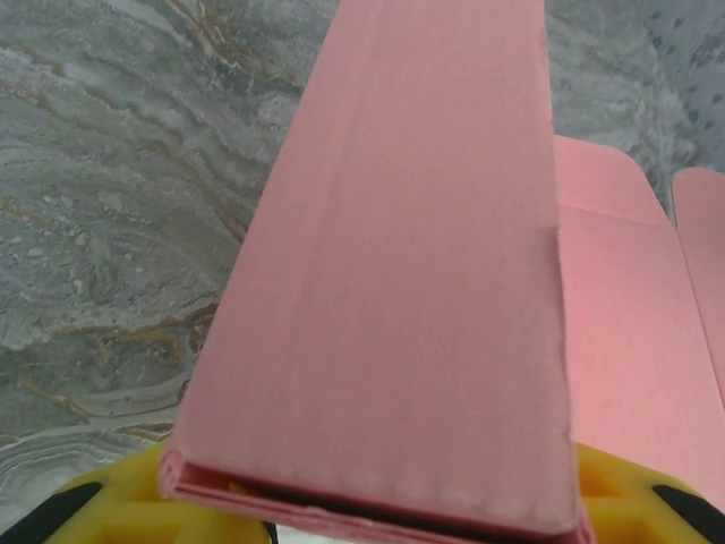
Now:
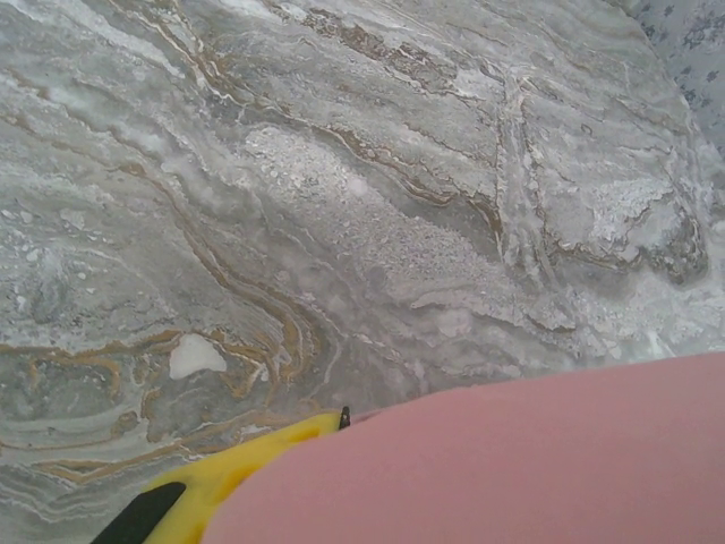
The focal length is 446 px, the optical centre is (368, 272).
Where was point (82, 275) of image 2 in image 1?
[128, 256]
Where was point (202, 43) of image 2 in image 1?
[203, 6]
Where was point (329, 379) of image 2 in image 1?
hidden
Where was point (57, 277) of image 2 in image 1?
[106, 259]
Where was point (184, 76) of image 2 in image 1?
[191, 44]
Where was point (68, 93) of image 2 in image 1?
[82, 68]
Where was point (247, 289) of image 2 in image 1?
hidden
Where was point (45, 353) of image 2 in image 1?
[109, 331]
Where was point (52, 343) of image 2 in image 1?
[113, 322]
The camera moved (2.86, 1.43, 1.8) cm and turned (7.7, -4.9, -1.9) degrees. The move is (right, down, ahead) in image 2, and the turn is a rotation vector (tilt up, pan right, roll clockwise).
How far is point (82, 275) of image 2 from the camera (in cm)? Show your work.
Match in image 1: (128, 256)
Lens distortion: small
Corrected for the turn = (128, 256) rotated by (-7.7, 4.9, 1.9) degrees = (174, 308)
Disparity in x = 174 - 82 = 92 px
Pixels from centre = 174 - 368 = -194 px
Depth = (focal length * move right - pixels from centre * move ahead) / disparity = (446 * 2.86 - (-194) * 1.8) / 92 = (1275.56 - (-349.2)) / 92 = 1624.76 / 92 = 17.7 cm
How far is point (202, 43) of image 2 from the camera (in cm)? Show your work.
Match in image 1: (203, 6)
Lens distortion: small
Corrected for the turn = (203, 6) rotated by (-7.7, 4.9, 1.9) degrees = (261, 83)
Disparity in x = 261 - 202 = 59 px
Pixels from centre = 261 - 368 = -107 px
Depth = (focal length * move right - pixels from centre * move ahead) / disparity = (446 * 2.86 - (-107) * 1.8) / 59 = (1275.56 - (-192.6)) / 59 = 1468.16 / 59 = 24.9 cm
